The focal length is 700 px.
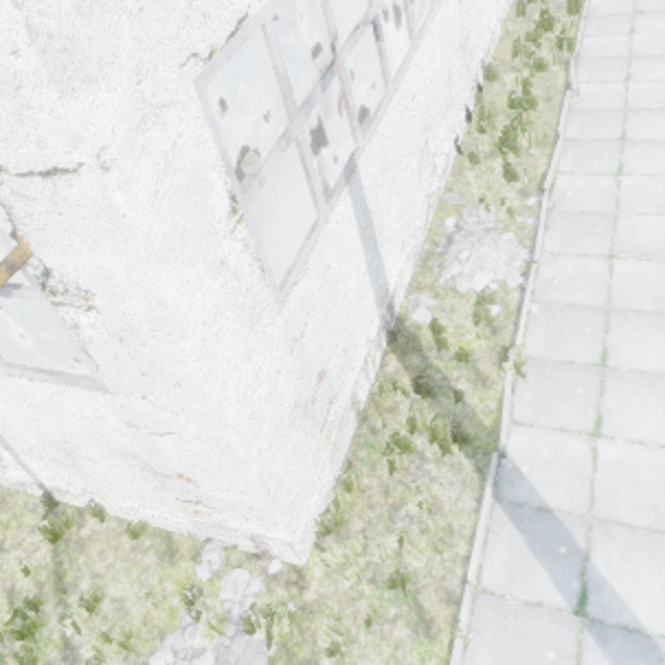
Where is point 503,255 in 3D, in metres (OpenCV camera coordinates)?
(2.57, -1.21, 10.47)

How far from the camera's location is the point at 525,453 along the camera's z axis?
27.3 ft

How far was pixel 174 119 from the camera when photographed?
16.0ft

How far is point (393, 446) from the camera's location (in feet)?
27.3

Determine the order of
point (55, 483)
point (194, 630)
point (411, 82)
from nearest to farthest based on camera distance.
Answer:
point (194, 630) → point (55, 483) → point (411, 82)

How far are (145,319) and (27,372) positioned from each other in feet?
7.24

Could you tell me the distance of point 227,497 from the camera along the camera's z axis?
7370mm

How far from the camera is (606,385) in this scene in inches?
340

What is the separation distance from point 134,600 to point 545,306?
621 cm

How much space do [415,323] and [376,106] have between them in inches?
122

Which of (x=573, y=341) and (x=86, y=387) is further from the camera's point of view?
(x=573, y=341)

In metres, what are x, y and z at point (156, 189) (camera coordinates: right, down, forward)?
(-1.23, -1.02, 4.80)

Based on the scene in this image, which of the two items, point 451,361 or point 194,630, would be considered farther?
point 451,361

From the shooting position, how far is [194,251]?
5320 mm

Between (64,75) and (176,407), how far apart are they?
10.5 feet

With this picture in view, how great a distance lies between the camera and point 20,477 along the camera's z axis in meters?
9.20

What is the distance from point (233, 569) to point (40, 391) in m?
2.91

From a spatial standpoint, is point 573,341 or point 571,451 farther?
point 573,341

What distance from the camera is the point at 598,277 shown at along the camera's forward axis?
9.79 m

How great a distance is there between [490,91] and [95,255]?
35.9 feet

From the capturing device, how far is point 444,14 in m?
10.9

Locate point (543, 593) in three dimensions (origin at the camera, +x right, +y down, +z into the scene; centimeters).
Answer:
(205, 247, 730)

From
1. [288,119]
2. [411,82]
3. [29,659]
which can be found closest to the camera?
[288,119]
